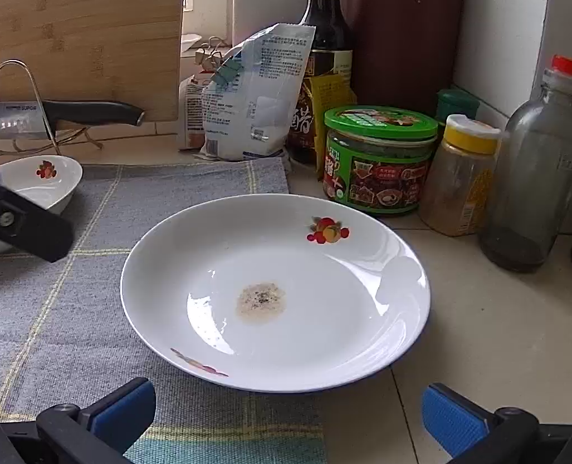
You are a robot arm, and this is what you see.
Any idea how far the stained plate @ (277, 291) is from pixel (33, 61)? Roughly is fine. Answer in a sentence.
The distance of the stained plate @ (277, 291) from pixel (33, 61) is about 42 cm.
For this image, is the stained plate @ (277, 291) less than 15 cm away from the camera? (Y/N)
N.
Please estimate how far pixel (455, 192) lies from pixel (544, 349). Roughly is fine. Answer in a sentence.
Measured point to point, pixel (455, 192) and pixel (544, 349) are 15 cm apart.
distance from camera to pixel (33, 61)? Roughly is fine. Answer in a sentence.
The depth of pixel (33, 61) is 40 cm.
What depth does the camera see pixel (316, 206) at? Roughly is fine. Answer in a sentence.
Pixel (316, 206) has a depth from the camera of 31 cm.
Camera-to-pixel (455, 192) range? Roughly is fine. Answer in a sentence.
The image puts pixel (455, 192) at a depth of 33 cm.
Kindly provide the distance between pixel (328, 319) and pixel (356, 403). Roughly is fine. Answer in a sentence.
The actual distance between pixel (328, 319) and pixel (356, 403) is close to 6 cm.
From where the camera stands, is pixel (328, 319) or pixel (274, 419) closer? Answer in a sentence.
Comparing pixel (328, 319) with pixel (274, 419), the nearer to the camera is pixel (274, 419).
